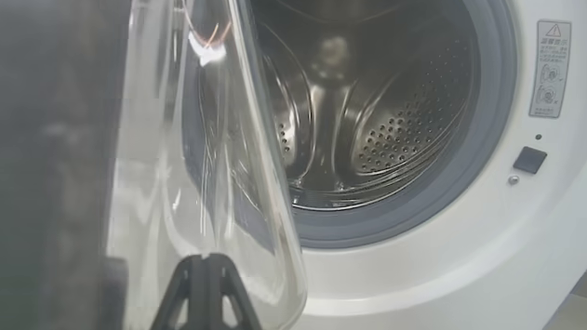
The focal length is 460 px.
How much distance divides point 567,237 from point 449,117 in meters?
0.159

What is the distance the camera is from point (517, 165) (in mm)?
467

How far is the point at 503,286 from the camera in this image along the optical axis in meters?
0.488

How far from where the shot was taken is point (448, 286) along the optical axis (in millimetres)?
497

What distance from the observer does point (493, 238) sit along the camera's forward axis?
48.7 cm

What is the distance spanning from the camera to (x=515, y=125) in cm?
45.7

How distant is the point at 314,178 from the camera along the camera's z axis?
522 millimetres

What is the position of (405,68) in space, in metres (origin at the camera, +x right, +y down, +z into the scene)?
(0.104, -0.089, 0.467)

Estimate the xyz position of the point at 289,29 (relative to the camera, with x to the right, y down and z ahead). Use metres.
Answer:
(-0.005, -0.130, 0.467)

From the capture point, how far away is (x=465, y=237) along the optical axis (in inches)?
19.41

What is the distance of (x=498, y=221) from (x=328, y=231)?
0.165 metres

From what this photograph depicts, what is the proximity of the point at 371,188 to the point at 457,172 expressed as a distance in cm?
8.3

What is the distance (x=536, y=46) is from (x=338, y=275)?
288mm

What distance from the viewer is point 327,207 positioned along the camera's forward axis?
1.704 ft

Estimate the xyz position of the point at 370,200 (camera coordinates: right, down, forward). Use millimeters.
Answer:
(82, 40, 505)

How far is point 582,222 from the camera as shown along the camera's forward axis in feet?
1.505
